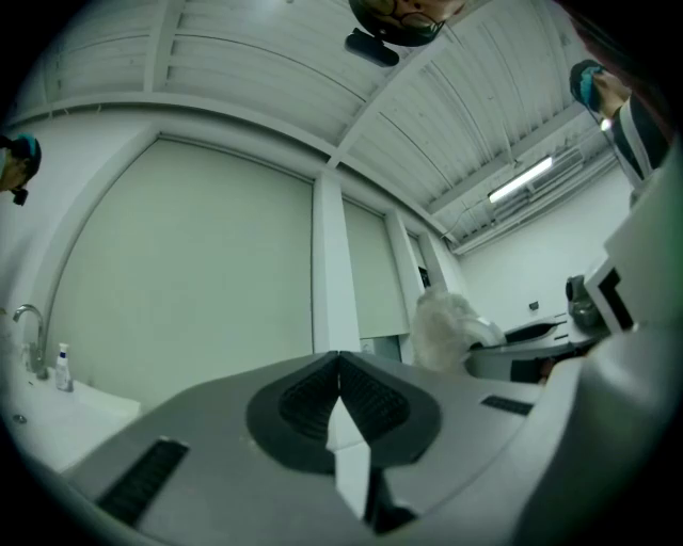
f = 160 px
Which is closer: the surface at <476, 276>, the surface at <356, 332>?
The surface at <356, 332>.

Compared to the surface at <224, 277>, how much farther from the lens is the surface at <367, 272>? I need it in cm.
Estimated 66.6 centimetres.

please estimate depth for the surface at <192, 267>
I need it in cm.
I'd estimate 65.4 centimetres.

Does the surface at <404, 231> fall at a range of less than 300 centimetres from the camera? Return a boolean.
true

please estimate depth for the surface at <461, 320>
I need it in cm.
Estimated at 14.7 centimetres.

